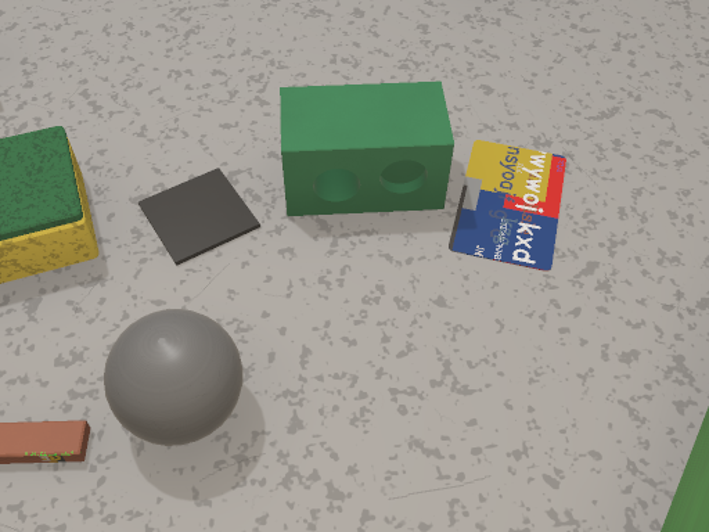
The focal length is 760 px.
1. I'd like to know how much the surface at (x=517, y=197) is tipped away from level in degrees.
about 0°
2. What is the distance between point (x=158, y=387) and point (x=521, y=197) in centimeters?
about 22.7 centimetres
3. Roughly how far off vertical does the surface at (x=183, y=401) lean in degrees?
about 38°
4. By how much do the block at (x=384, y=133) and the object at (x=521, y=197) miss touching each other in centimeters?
about 0.7 centimetres
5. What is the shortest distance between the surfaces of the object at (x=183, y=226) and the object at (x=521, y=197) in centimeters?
about 10.0 centimetres
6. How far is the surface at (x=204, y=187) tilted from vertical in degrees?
about 90°
